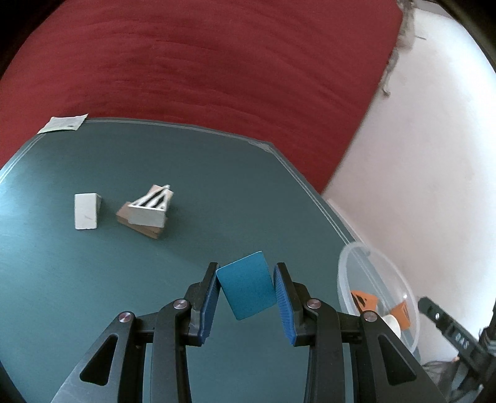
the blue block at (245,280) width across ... 0.03 m.
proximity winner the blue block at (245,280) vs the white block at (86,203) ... The blue block.
